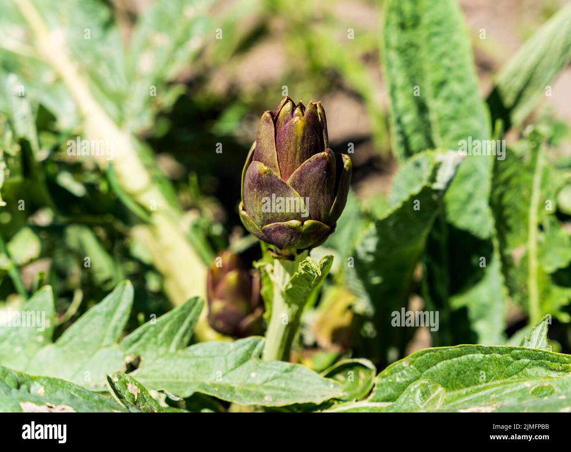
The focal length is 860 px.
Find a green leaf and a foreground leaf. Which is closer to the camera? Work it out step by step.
Green leaf: at (401, 240), depth ≈ 55.2 cm
Foreground leaf: at (237, 375), depth ≈ 49.8 cm
Depths: 49.8 < 55.2
Answer: foreground leaf
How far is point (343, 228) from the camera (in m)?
0.684
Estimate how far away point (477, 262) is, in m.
0.607
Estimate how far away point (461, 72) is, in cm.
60.7
